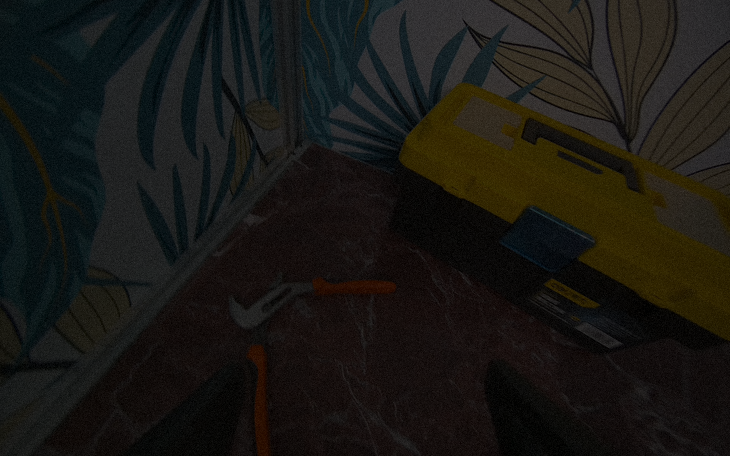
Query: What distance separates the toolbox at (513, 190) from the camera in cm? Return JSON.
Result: {"result_cm": 26.0}
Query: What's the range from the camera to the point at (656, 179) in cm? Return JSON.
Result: {"result_cm": 28.5}
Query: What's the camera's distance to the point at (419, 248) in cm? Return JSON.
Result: {"result_cm": 40.1}
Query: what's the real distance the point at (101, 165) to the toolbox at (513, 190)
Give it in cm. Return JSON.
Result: {"result_cm": 40.2}
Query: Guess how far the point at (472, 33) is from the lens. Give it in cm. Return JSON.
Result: {"result_cm": 34.3}
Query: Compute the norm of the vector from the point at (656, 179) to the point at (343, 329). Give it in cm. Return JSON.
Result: {"result_cm": 39.1}
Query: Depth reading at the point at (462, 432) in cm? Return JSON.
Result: {"result_cm": 26.7}
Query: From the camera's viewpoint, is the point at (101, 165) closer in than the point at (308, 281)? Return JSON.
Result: {"result": true}
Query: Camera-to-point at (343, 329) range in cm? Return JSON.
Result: {"result_cm": 30.9}
